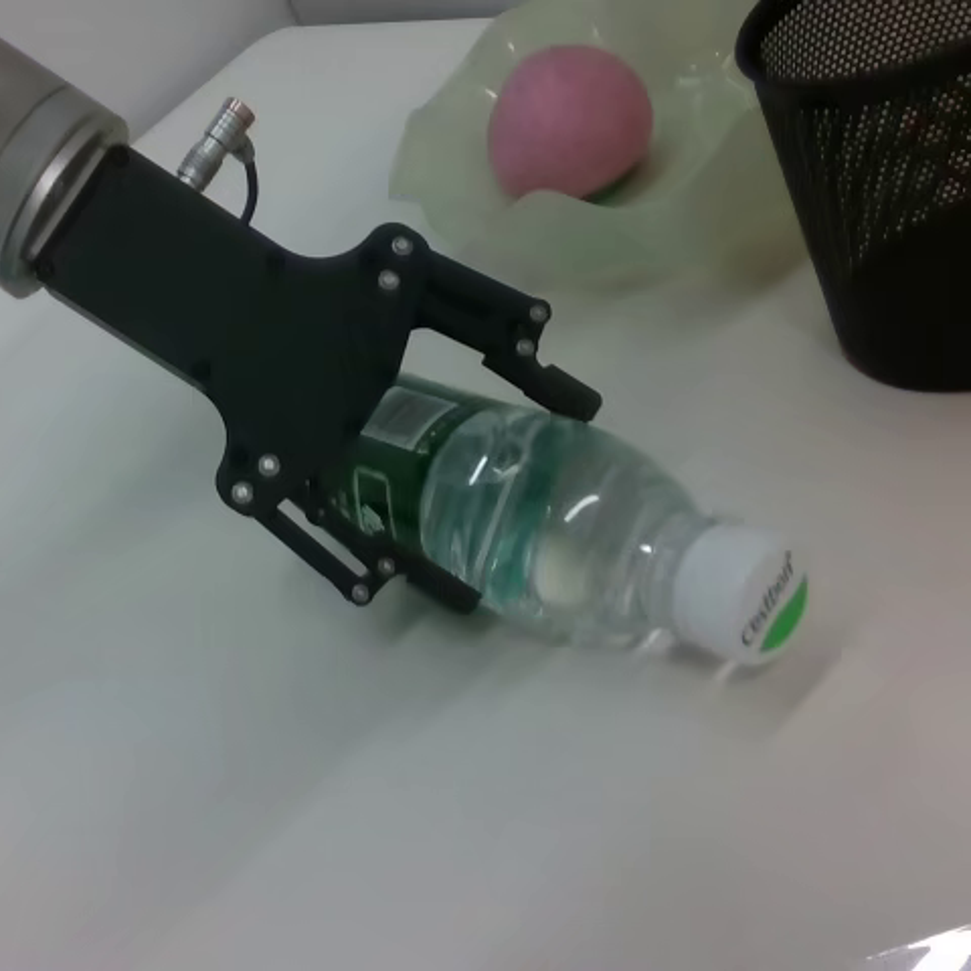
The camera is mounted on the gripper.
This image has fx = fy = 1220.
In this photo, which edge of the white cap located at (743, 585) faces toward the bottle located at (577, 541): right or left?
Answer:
left
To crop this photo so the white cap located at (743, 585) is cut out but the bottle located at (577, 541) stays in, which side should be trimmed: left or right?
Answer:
right
